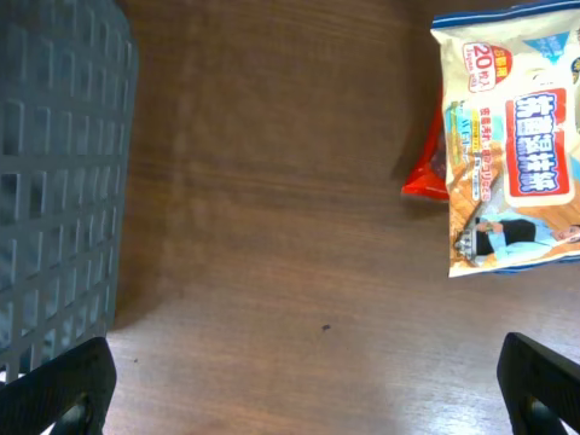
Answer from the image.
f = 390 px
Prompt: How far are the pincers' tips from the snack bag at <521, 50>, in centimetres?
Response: Roughly 30.6 centimetres.

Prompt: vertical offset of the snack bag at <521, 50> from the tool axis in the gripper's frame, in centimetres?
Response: 5.7 centimetres up.

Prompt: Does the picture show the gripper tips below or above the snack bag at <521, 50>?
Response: Below.

